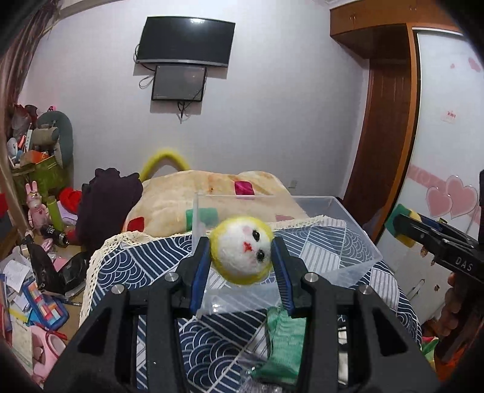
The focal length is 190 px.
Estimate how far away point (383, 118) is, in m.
1.52
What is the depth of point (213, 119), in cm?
141.9
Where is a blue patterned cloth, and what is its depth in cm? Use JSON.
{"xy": [219, 344], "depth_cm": 15.9}
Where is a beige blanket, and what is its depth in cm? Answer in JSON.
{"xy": [167, 198], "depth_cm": 62.8}
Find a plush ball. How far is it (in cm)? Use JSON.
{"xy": [241, 240], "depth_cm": 10.9}
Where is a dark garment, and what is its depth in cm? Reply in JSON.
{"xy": [109, 195], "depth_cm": 58.6}
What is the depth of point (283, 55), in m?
1.31
